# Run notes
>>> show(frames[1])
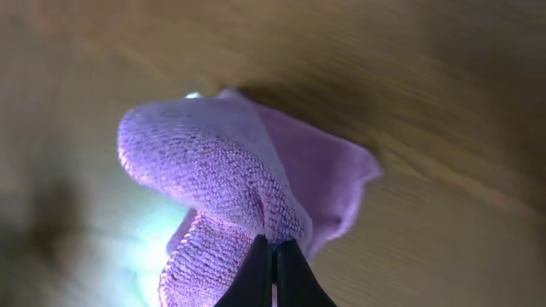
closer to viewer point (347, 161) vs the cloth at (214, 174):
The cloth at (214, 174)
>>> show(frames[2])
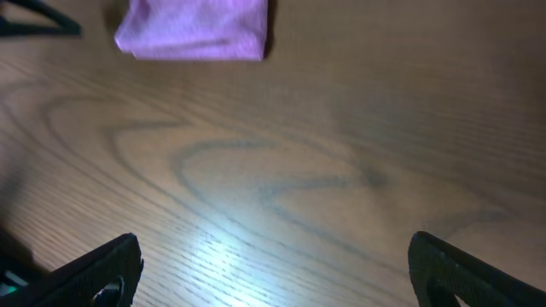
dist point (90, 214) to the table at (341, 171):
27.0cm
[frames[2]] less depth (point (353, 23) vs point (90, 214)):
Point (353, 23)
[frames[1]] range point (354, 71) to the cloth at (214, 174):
24.1cm
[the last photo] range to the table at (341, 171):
23.5cm
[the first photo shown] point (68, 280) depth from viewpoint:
30.7cm
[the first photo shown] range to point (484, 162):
29.1cm
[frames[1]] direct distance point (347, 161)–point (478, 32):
19.9cm
